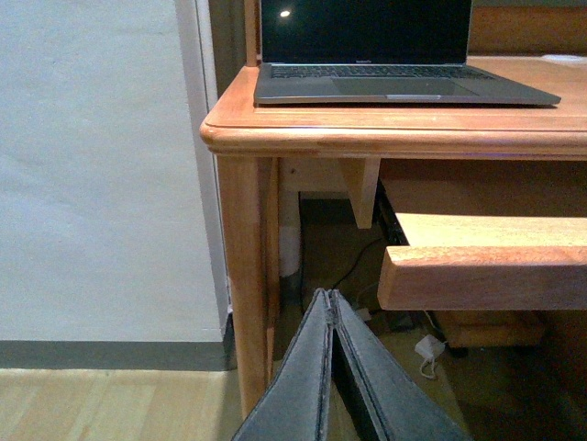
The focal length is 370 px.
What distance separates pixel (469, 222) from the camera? Approx. 0.324 m.
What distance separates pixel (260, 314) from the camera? Approx. 0.447 m.
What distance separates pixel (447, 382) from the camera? Approx. 0.948 m.
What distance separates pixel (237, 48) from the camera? Approx. 0.646 m.
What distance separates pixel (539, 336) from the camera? Approx. 0.994 m.
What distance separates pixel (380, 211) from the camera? Approx. 0.351 m.
